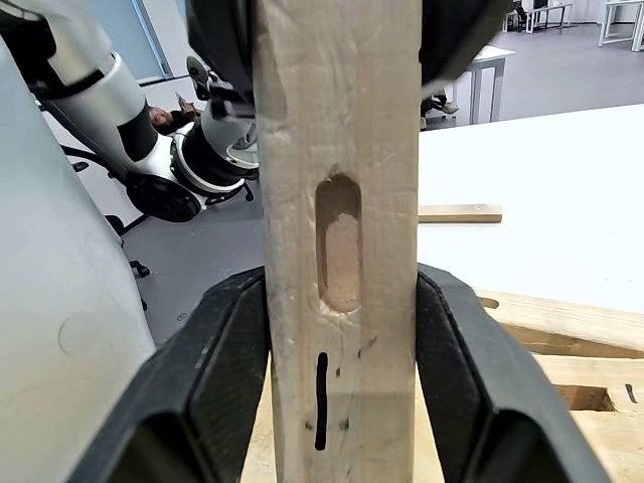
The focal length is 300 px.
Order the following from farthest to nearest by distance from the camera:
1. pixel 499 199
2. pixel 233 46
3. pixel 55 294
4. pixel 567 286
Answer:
pixel 499 199 → pixel 567 286 → pixel 55 294 → pixel 233 46

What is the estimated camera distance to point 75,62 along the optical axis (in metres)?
0.232

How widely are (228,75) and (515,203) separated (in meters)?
0.381

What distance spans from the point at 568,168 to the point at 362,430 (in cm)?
47.5

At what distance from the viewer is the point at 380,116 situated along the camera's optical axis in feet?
0.234

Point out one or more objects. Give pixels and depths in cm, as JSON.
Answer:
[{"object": "oval mortise", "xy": [340, 243], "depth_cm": 8.0}]

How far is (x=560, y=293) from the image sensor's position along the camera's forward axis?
0.243 metres

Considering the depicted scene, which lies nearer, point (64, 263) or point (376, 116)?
point (376, 116)

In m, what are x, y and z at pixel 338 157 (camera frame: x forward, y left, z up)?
(0.073, -0.002, 0.024)

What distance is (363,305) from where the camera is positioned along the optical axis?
0.261 feet

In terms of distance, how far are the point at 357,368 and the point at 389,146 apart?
0.189 feet

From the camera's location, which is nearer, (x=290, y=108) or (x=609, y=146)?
(x=290, y=108)

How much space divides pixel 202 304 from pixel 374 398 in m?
0.051

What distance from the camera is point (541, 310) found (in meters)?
0.205

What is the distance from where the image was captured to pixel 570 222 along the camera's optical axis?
1.029 ft

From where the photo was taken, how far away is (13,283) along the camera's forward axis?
0.402 ft

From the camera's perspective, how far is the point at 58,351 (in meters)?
0.136

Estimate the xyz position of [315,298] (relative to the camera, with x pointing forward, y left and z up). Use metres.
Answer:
(0.079, 0.004, -0.011)
